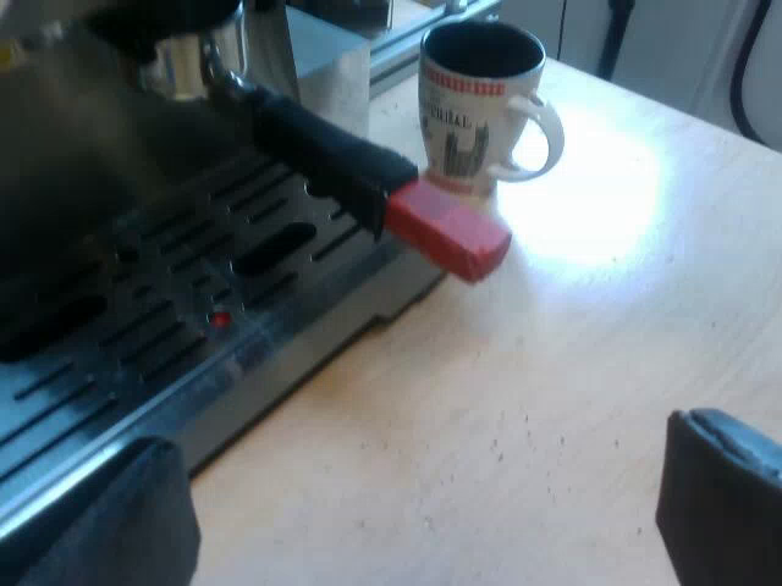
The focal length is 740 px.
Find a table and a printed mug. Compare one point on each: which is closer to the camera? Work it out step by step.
Table: at (538, 403), depth: about 40.4 cm
Printed mug: at (471, 110), depth: about 46.5 cm
Depths: 40.4 < 46.5
Answer: table
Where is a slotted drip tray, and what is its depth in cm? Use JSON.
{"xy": [147, 330], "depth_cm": 35.0}
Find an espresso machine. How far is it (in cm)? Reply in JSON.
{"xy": [61, 147], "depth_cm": 37.1}
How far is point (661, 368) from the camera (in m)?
0.43
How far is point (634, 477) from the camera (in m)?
0.38
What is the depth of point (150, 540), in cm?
10.4
